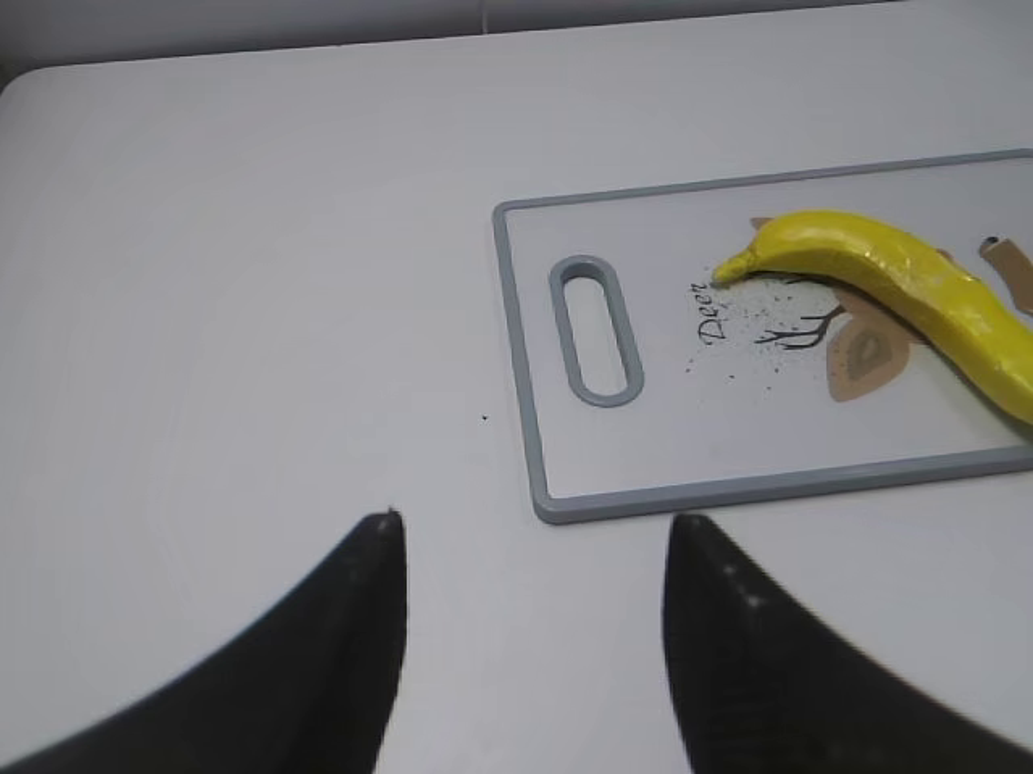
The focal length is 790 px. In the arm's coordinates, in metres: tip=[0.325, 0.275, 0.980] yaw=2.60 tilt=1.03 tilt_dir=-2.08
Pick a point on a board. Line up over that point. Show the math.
Board: pixel (646, 437)
Spot straight below the gripper: below the image
Offset right in the image: about 0.045 m
Offset up in the image: about 0.156 m
Image right, in the arm's axes = (cos(yaw), sin(yaw)) = (cos(2.60), sin(2.60)) = (-0.857, 0.516)
Image up, in the arm's axes = (-sin(yaw), cos(yaw)) = (-0.516, -0.857)
Move = offset right * image right + offset up * image up = 0.045 * (-0.857, 0.516) + 0.156 * (-0.516, -0.857) = (-0.119, -0.110) m
Target = tip + move = (0.325, 0.275) + (-0.119, -0.110) = (0.206, 0.165) m
Length of the move = sqrt((-0.119)^2 + (-0.110)^2) = 0.162 m
Lined up before the move (within 0.02 m)? 0.162 >= 0.02, so no
